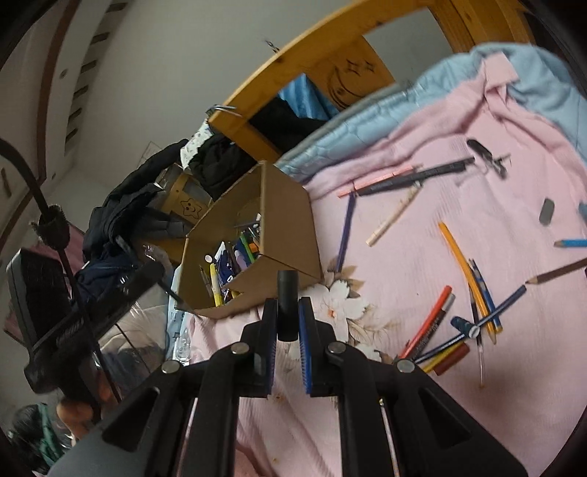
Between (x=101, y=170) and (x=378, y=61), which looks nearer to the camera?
(x=378, y=61)

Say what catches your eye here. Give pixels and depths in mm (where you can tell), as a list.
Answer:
- small grey eraser (547, 211)
- short black cylinder (287, 294): 116 mm
- pink sheet (455, 386): 130 mm

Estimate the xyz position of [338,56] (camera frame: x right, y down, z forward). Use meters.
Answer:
(0.078, -0.289, 0.249)

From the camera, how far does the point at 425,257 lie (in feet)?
0.722

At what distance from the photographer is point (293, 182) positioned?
375 millimetres

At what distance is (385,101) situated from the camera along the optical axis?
0.282m

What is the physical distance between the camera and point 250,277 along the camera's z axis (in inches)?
10.99

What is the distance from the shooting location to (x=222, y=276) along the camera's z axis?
401 millimetres

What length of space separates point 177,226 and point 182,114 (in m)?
1.767

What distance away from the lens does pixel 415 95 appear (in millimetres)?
268

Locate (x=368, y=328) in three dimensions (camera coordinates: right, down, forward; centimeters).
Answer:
(9.2, 9.3, 23.1)

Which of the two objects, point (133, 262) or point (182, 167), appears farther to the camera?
point (182, 167)

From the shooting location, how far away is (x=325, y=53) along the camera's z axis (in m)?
0.248

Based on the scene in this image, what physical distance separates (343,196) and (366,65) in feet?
0.744

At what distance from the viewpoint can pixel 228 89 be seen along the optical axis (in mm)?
1607

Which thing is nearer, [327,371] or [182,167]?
[327,371]

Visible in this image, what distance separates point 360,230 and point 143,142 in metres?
2.715

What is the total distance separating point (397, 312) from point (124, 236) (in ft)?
2.370
